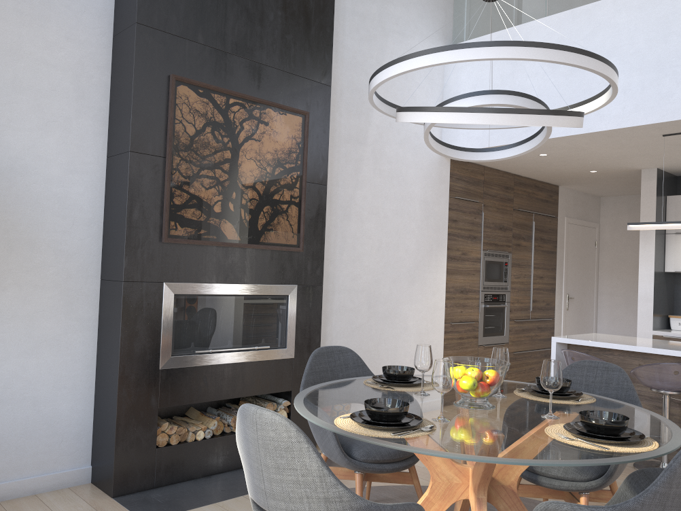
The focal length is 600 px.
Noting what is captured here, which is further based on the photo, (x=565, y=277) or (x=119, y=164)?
(x=565, y=277)

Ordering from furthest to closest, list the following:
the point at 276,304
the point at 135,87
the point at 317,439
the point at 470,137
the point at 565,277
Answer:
the point at 565,277, the point at 470,137, the point at 276,304, the point at 135,87, the point at 317,439

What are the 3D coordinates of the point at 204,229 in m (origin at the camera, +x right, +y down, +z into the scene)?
(-0.84, -0.16, 3.71)

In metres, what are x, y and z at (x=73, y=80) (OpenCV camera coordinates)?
(-1.55, -1.01, 3.50)

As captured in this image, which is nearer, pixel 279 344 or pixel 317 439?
pixel 317 439

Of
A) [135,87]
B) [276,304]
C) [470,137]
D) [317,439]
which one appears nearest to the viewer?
[317,439]

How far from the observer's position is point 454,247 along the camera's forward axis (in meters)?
6.03

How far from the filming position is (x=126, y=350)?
11.1 ft

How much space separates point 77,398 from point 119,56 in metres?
2.03

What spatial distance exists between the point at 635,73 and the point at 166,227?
143 inches

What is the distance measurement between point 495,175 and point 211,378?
4.05 metres

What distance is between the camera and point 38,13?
11.0ft

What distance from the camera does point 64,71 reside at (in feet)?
11.4

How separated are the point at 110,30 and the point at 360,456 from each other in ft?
9.36

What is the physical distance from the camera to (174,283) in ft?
11.8

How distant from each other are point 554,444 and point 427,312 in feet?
12.4

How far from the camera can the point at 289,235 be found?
417 cm

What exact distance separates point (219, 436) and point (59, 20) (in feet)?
8.70

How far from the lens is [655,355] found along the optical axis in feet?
14.9

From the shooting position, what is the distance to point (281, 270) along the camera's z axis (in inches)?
163

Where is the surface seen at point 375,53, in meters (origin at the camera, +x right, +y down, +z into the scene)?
(0.30, -1.75, 5.23)

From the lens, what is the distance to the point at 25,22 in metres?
3.32
